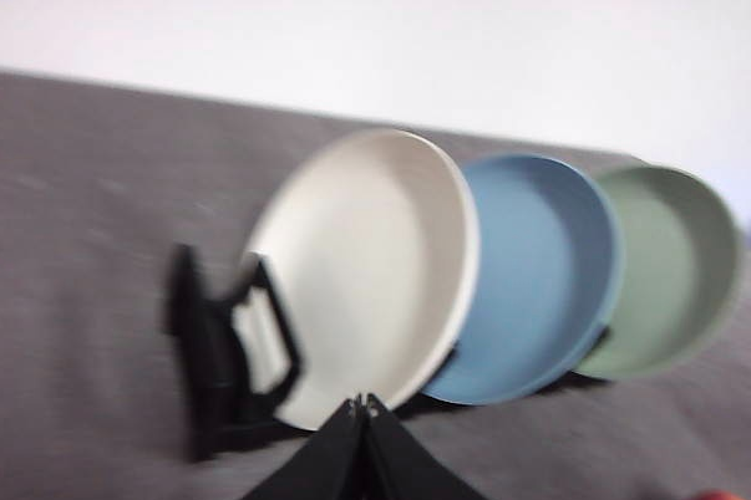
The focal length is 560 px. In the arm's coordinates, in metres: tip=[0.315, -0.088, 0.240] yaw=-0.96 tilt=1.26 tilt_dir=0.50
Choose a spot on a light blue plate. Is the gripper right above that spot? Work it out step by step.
Light blue plate: at (553, 251)
Going straight down, the gripper lands: below the image
Error right in the image: about 0.179 m
Error up in the image: about 0.261 m
Image right, in the arm's axes = (cos(yaw), sin(yaw)) = (cos(-0.96), sin(-0.96)) = (0.574, -0.819)
Image up, in the arm's axes = (-sin(yaw), cos(yaw)) = (0.819, 0.574)
Move = error right * image right + error up * image up = 0.179 * (0.574, -0.819) + 0.261 * (0.819, 0.574) = (0.317, 0.003) m
New position = tip + move = (0.315, -0.088) + (0.317, 0.003) = (0.632, -0.085) m
Length of the move = sqrt(0.317^2 + 0.003^2) = 0.317 m
Lined up (within 0.02 m)? 0.317 >= 0.02, so no
